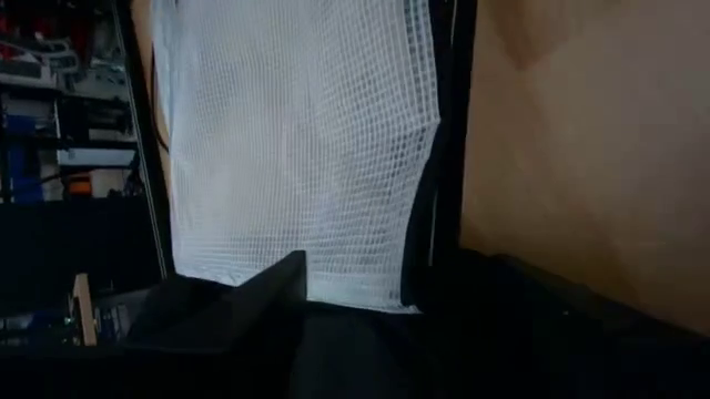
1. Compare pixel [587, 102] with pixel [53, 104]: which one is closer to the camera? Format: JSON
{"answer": "pixel [587, 102]"}
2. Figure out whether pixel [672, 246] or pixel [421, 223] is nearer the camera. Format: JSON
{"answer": "pixel [672, 246]"}
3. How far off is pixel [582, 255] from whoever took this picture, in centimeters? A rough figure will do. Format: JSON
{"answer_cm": 12}
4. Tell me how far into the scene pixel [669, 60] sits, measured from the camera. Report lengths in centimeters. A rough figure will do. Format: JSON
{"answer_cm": 11}
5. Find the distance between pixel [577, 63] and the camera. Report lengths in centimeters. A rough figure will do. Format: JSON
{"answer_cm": 12}
